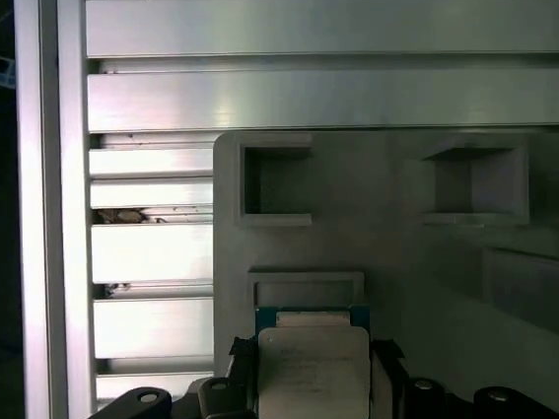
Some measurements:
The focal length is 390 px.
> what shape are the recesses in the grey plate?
They're roughly rectangular.
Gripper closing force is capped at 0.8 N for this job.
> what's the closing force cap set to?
0.8 N
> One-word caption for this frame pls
Fixture
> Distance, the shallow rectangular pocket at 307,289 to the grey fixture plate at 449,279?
7.7 centimeters
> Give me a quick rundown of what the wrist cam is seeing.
A grey plate with rectangular recesses sits on a slotted metal surface. Part of the gripper shows at the bottom edge, around a pale flat piece with a bit of blue behind it. The metal at left is catching bright glare, and some debris is visible in the slots there.
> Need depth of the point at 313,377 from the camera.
14.4 centimeters
